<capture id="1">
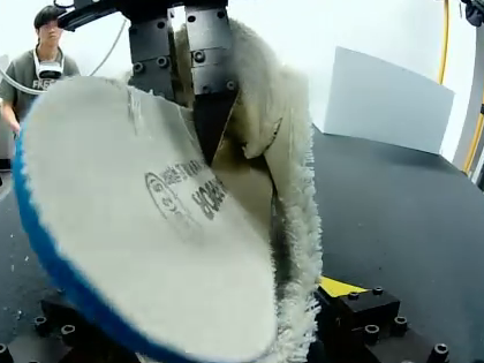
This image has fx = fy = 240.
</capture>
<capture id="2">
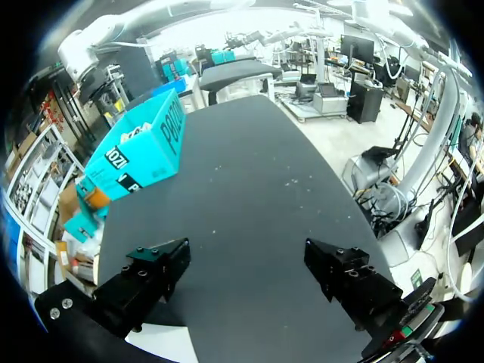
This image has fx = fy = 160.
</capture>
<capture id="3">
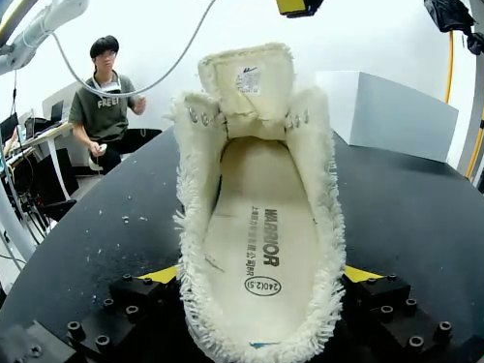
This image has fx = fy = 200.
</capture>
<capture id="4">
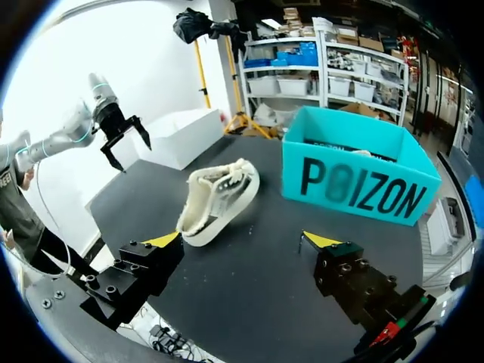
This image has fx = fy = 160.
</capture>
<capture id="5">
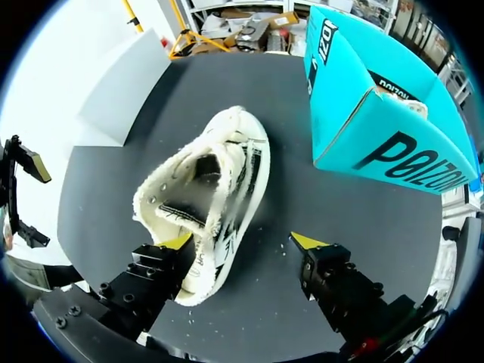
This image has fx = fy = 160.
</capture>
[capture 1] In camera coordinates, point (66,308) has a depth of 56 mm.
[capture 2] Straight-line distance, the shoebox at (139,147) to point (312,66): 4310 mm.
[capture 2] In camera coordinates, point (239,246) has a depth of 270 mm.
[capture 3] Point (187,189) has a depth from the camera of 93 mm.
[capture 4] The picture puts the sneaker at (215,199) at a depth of 316 mm.
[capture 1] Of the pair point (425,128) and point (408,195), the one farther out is point (425,128).
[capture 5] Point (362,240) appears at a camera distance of 172 mm.
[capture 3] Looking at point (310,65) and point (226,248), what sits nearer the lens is point (226,248).
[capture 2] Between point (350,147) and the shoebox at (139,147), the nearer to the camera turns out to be the shoebox at (139,147).
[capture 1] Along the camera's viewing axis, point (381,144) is 367 mm out.
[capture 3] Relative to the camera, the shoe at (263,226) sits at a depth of 121 mm.
